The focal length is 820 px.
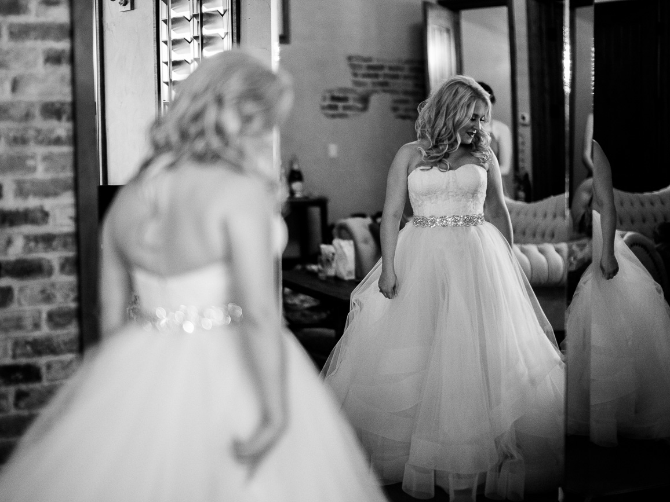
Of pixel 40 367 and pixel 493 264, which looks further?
pixel 493 264

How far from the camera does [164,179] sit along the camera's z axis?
1.61m

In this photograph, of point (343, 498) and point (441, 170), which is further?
point (441, 170)

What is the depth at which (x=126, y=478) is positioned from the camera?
60.8 inches

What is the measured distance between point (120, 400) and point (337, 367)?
207cm

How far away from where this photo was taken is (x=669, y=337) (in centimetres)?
280

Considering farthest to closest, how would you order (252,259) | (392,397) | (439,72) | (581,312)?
1. (439,72)
2. (392,397)
3. (581,312)
4. (252,259)

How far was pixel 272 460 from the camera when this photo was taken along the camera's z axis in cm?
161

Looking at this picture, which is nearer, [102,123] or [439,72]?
[102,123]

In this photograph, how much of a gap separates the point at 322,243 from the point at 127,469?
21.7 feet

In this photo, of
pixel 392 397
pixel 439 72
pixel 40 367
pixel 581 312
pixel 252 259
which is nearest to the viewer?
pixel 252 259

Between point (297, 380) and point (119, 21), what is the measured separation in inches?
68.6

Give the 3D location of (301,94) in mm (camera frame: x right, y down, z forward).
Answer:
(-346, -1592, 8322)

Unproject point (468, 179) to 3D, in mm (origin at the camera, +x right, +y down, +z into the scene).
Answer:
(577, -309, 3575)

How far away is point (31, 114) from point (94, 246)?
384 millimetres

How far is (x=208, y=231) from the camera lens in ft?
5.09

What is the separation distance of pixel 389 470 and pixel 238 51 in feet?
7.10

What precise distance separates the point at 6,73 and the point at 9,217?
38 cm

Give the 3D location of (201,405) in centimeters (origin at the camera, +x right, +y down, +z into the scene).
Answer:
(-27, 31, 161)

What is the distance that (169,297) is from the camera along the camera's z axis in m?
1.67

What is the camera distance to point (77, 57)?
214 centimetres

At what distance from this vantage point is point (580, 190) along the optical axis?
2.67m

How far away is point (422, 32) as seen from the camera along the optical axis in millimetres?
8749
